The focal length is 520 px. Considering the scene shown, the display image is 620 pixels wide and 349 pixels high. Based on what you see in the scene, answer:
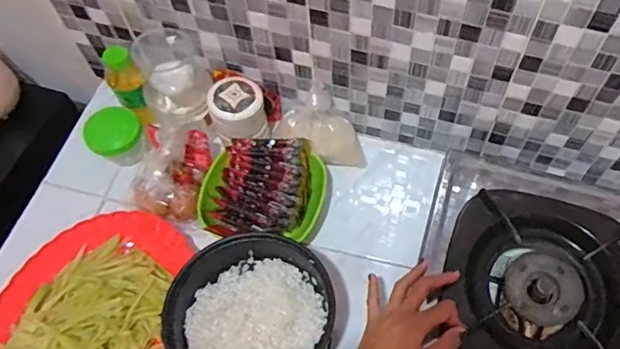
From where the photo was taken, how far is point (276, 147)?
699 mm

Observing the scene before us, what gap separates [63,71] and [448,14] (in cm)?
86.4

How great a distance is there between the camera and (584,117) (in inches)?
24.01

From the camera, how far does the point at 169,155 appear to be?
2.267 feet

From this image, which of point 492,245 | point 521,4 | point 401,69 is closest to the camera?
point 521,4

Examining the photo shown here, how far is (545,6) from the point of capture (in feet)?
1.658

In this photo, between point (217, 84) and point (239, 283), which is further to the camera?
point (217, 84)

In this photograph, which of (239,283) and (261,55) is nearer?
(239,283)

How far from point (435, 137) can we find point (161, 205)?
380 millimetres

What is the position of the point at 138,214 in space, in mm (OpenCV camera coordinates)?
(-212, 52, 698)

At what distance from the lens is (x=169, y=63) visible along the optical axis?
2.407 ft

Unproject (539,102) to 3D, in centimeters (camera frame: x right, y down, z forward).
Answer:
(28.5, -9.0, 61.5)

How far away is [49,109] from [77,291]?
0.397 metres

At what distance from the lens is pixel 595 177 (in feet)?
2.281

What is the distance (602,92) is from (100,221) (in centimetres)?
63.5

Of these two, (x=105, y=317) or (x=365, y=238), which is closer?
(x=105, y=317)

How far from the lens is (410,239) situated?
0.692 meters

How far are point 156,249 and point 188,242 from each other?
4.3 cm

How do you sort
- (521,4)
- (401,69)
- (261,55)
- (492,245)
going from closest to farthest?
1. (521,4)
2. (492,245)
3. (401,69)
4. (261,55)

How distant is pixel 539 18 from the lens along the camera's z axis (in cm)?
51.9

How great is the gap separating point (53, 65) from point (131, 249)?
23.12 inches

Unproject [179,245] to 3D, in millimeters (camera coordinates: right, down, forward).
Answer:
(-162, 92, 692)

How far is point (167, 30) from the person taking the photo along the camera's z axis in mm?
715
